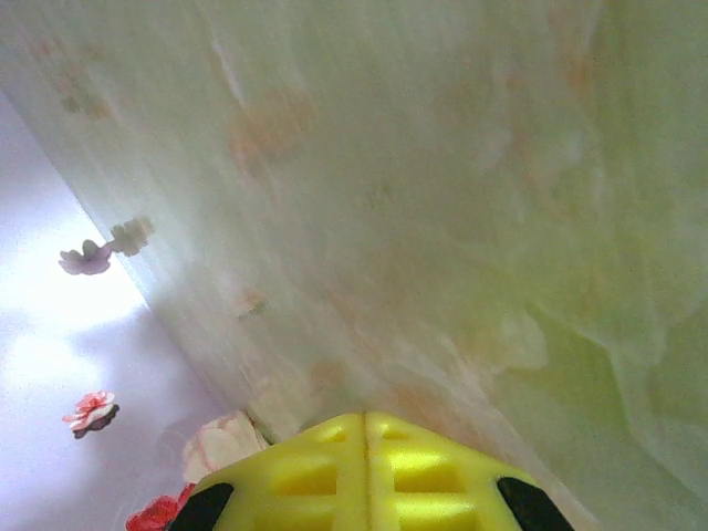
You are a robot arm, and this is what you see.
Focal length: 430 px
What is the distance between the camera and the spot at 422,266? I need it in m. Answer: 0.078 meters from the camera.
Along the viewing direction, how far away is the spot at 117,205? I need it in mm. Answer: That's 258 millimeters.
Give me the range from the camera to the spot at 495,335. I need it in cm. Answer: It's about 7.4 centimeters away.
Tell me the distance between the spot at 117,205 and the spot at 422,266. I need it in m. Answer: Roughly 0.241 meters in a straight line.
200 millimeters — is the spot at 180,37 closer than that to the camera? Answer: yes
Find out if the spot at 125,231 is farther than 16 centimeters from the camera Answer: yes
